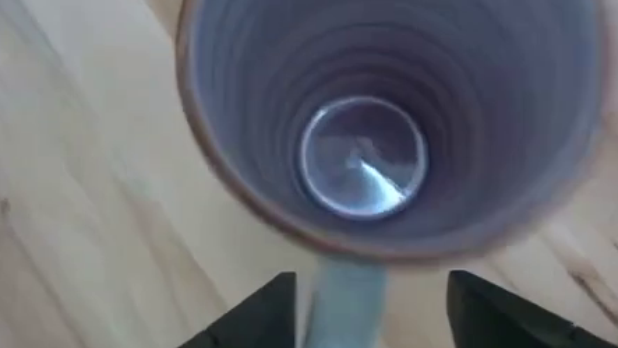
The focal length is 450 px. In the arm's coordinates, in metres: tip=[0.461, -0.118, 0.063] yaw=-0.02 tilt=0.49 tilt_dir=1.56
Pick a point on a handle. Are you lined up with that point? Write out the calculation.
Handle: at (342, 316)
Going straight down, the gripper lands at: (356, 280)
Offset right in the image ≈ -0.006 m
Offset up in the image ≈ -0.014 m
Image right, in the arm's axes = (cos(yaw), sin(yaw)) = (cos(-0.02), sin(-0.02)) = (1.000, -0.020)
Image up, in the arm's axes = (-sin(yaw), cos(yaw)) = (0.020, 1.000)
Move = offset right × image right + offset up × image up = -0.006 × (1.000, -0.020) + (-0.014) × (0.020, 1.000) = (-0.006, -0.014) m
Target = tip + move = (0.461, -0.118) + (-0.006, -0.014) = (0.455, -0.132) m
Length of the move = √((-0.006)² + (-0.014)²) = 0.015 m
Lined up (within 0.02 m)? 0.015 < 0.02, so yes
